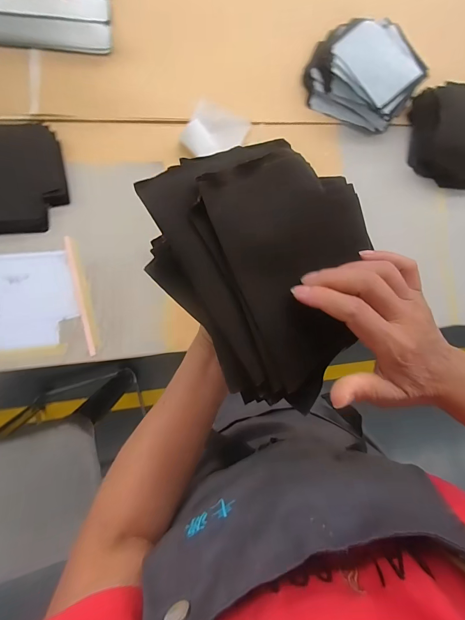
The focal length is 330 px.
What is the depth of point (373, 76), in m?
0.627
